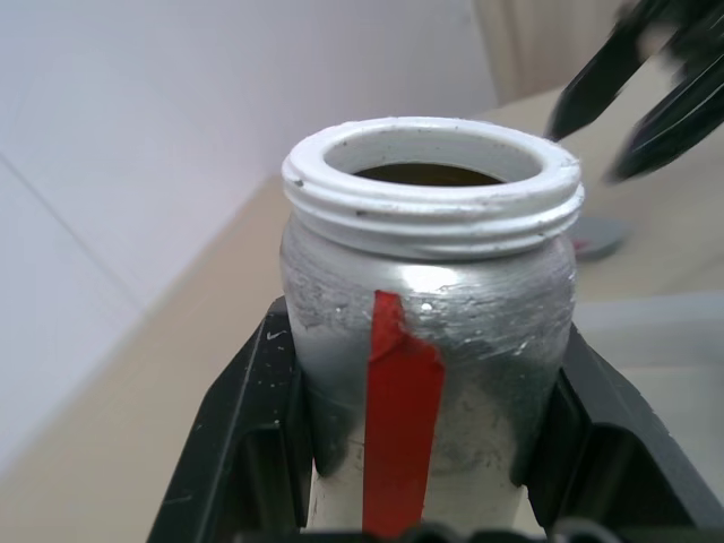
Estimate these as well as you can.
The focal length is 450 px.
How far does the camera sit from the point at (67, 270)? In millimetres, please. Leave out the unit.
553
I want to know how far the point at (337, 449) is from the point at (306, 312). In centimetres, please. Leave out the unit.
2.3
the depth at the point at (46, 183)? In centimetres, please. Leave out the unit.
54.1
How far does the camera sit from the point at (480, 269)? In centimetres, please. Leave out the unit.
5.4
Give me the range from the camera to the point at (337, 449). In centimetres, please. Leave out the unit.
6.9
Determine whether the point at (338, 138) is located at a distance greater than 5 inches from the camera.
nope
